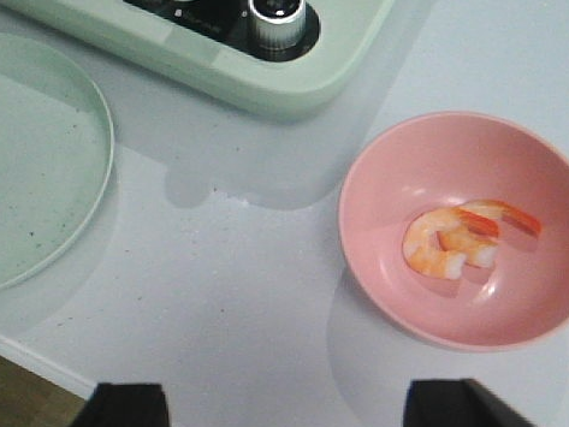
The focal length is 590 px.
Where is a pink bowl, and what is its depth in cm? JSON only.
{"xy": [438, 159], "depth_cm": 34.2}
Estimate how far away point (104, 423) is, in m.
0.10
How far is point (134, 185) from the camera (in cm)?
37.1
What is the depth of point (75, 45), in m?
0.41
